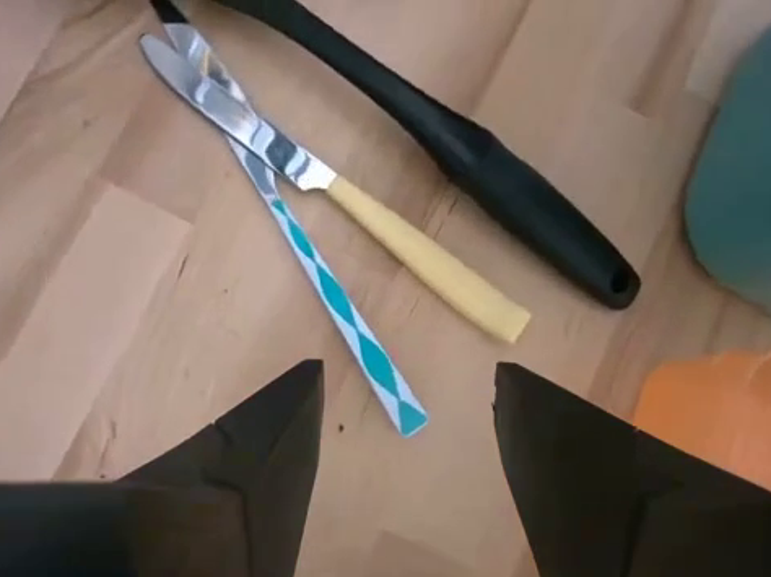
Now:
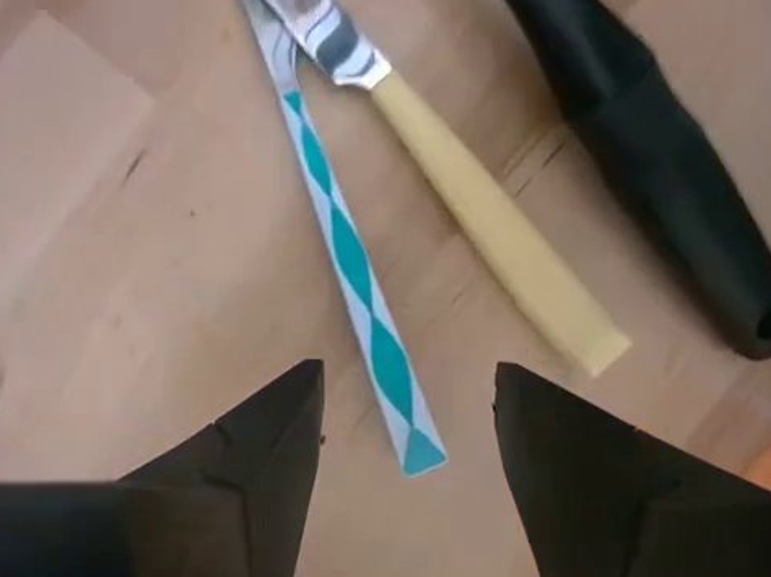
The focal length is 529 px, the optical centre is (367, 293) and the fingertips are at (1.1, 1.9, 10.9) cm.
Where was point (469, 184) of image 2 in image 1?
[402, 235]
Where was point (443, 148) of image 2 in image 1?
[379, 216]
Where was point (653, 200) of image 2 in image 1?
[522, 222]
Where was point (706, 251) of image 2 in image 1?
[562, 245]
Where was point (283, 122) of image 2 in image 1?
[275, 221]
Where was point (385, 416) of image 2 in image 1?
[380, 398]
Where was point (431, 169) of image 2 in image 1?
[375, 231]
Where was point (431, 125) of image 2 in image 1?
[369, 203]
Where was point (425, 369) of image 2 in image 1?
[401, 360]
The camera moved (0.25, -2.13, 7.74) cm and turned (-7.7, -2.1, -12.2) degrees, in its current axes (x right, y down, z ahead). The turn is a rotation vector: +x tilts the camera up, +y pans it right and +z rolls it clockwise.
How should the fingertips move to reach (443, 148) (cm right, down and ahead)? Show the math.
Match in image 1: (379, 216)
Lens distortion: small
With the camera's turn undone = (379, 216) rotated by (7.7, 2.1, 12.2) degrees = (423, 148)
Disparity in x = 423 − 443 = -20 px
Pixels from centre = 423 − 367 = 56 px
Depth = (focal length × move right − pixels from centre × move ahead) ÷ disparity = (529 × 0.25 − 56 × 7.74) ÷ (-20) = (132.25 − 433.44) ÷ (-20) = -301.19 ÷ (-20) = 15.1 cm
Right of the camera = (x − centre x) × depth ÷ focal length = (443 − 367) × 15.1 ÷ 529 = 2.2 cm
Down from the camera = (y − centre y) × depth ÷ focal length = (148 − 293) × 15.1 ÷ 529 = -4.1 cm
Offset = (right, down, depth) − fingertips = (2.2, -4.1, 15.1) − (1.1, 1.9, 10.9) = (1.1, -6.0, 4.2) cm
If I closed now, would that point be between the fingertips? no
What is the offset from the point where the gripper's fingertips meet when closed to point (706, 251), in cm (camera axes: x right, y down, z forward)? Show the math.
Match in image 1: (562, 245)
Lens distortion: small
With the camera's turn undone = (562, 245) rotated by (7.7, 2.1, 12.2) degrees = (601, 218)
Disparity in x = 601 − 706 = -105 px
Pixels from centre = 601 − 367 = 234 px
Depth = (focal length × move right − pixels from centre × move ahead) ÷ disparity = (529 × 0.25 − 234 × 7.74) ÷ (-105) = (132.25 − 1811.16) ÷ (-105) = -1678.91 ÷ (-105) = 16.0 cm
Right of the camera = (x − centre x) × depth ÷ focal length = (706 − 367) × 16.0 ÷ 529 = 10.3 cm
Down from the camera = (y − centre y) × depth ÷ focal length = (251 − 293) × 16.0 ÷ 529 = -1.3 cm
Offset = (right, down, depth) − fingertips = (10.3, -1.3, 16.0) − (1.1, 1.9, 10.9) = (9.2, -3.2, 5.1) cm
If I closed now, would that point be between the fingertips? no
